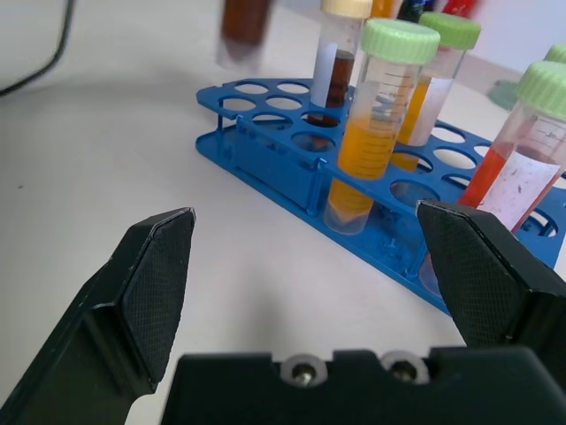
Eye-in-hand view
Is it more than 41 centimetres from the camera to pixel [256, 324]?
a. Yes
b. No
b
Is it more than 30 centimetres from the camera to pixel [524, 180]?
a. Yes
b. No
b
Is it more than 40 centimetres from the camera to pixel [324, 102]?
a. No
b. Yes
a
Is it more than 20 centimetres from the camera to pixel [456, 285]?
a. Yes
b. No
b
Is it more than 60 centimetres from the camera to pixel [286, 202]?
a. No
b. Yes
a
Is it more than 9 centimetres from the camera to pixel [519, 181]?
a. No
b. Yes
b
